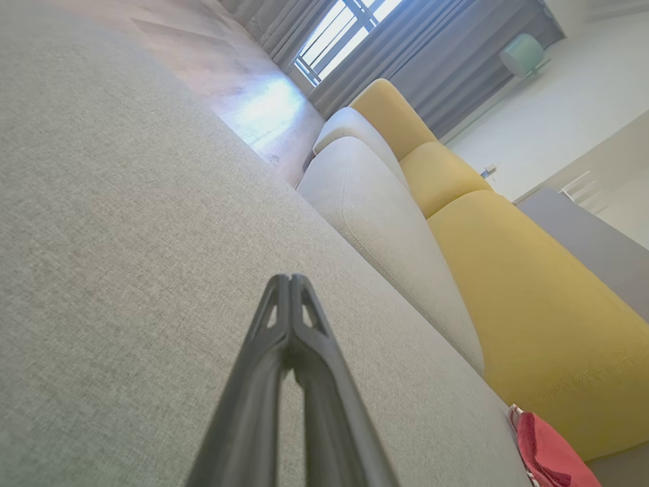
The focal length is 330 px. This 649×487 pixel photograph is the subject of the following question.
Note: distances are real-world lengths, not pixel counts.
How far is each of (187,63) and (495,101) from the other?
9.315 feet

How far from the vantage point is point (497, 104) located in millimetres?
3132

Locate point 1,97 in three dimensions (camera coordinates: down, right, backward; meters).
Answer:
(-0.084, -0.184, -0.166)

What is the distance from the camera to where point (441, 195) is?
1.819 meters

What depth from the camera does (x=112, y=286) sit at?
0.150 m

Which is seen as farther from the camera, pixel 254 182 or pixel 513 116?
pixel 513 116

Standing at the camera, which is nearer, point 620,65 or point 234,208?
point 234,208

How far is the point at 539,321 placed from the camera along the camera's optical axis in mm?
875

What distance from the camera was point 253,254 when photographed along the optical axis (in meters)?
0.251

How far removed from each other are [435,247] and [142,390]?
3.550 ft

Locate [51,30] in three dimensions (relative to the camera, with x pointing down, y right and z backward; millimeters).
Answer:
(-179, -226, -249)

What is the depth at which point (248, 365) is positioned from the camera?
6.7cm

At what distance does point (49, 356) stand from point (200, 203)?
14.7cm

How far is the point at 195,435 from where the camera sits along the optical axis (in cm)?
14.1

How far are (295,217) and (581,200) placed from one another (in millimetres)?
1951

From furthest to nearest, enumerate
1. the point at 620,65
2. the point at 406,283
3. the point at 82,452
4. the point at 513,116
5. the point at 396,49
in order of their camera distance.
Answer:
1. the point at 396,49
2. the point at 513,116
3. the point at 620,65
4. the point at 406,283
5. the point at 82,452

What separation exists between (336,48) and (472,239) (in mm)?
2886

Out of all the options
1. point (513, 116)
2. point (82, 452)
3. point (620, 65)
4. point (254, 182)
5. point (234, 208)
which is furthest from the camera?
point (513, 116)

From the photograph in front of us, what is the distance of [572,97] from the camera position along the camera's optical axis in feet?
7.385

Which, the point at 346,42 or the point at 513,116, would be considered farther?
the point at 346,42

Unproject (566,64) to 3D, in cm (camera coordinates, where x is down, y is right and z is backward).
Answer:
(-136.5, 184.3, -269.7)

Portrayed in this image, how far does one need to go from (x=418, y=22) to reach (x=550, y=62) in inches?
46.33

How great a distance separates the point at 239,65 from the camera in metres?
2.194
